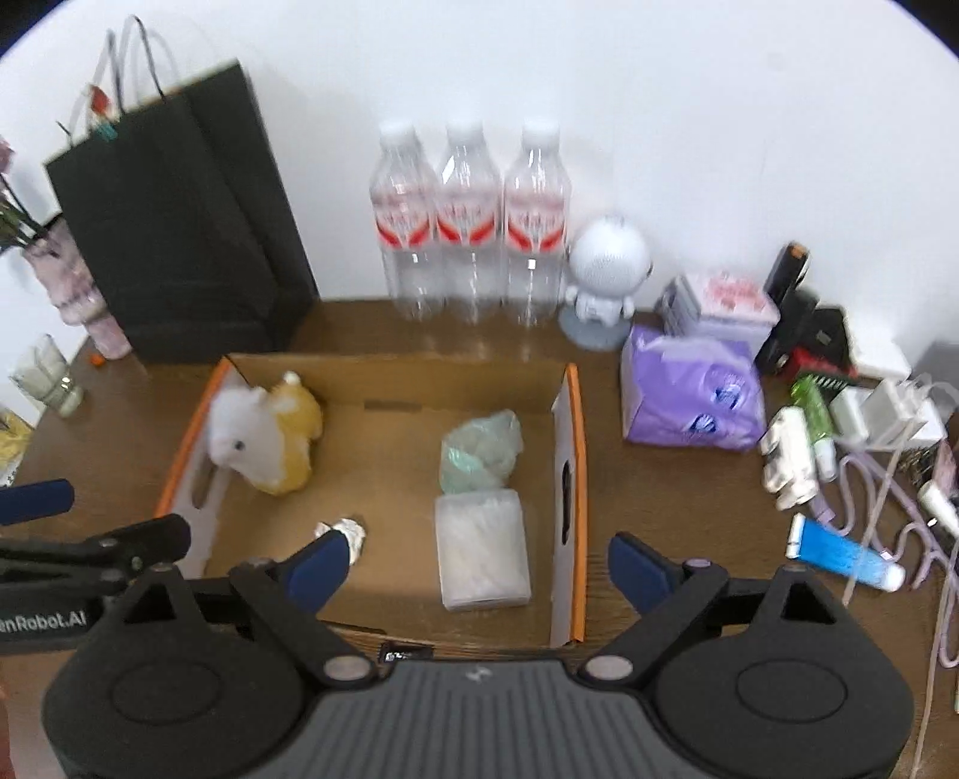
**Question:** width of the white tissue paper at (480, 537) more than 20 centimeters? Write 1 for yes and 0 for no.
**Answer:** 0

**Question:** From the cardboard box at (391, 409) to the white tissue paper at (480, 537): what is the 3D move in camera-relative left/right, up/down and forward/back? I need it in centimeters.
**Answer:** right by 8.5 centimeters / down by 9.5 centimeters / back by 10.9 centimeters

